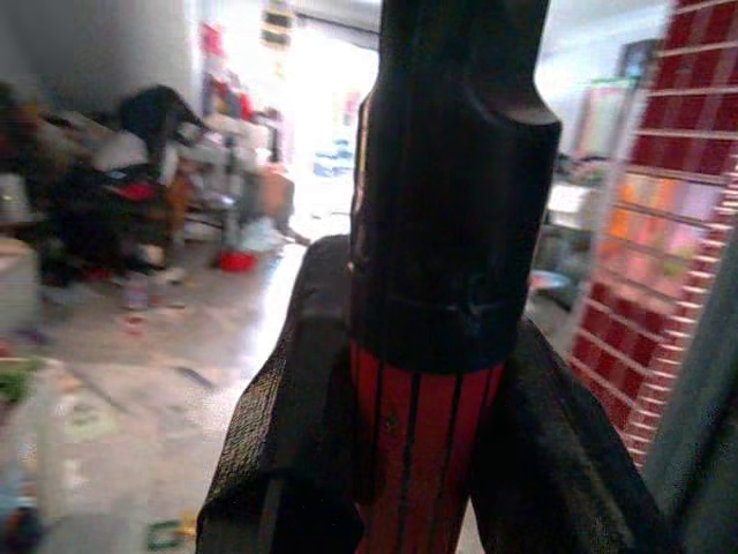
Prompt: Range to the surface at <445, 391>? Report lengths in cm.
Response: Approx. 6.0 cm

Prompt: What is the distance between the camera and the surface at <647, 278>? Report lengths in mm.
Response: Approx. 643 mm

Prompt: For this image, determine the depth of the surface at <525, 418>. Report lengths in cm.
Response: Approx. 6.0 cm

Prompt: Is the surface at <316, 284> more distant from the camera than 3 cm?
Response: Yes

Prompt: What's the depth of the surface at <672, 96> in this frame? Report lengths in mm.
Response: Approx. 634 mm

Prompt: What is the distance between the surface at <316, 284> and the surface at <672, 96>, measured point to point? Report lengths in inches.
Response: Approx. 29.1 in

